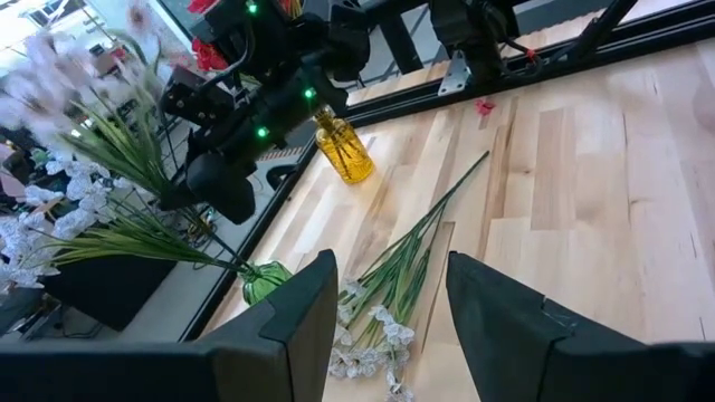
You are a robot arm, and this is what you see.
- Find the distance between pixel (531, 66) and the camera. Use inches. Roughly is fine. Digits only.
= 22
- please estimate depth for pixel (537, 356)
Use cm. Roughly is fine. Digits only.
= 6
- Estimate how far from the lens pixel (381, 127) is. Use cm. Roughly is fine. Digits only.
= 72
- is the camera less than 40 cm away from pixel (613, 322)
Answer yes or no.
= yes
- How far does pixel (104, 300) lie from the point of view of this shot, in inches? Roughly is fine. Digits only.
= 92
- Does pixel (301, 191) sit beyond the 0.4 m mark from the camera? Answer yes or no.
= yes
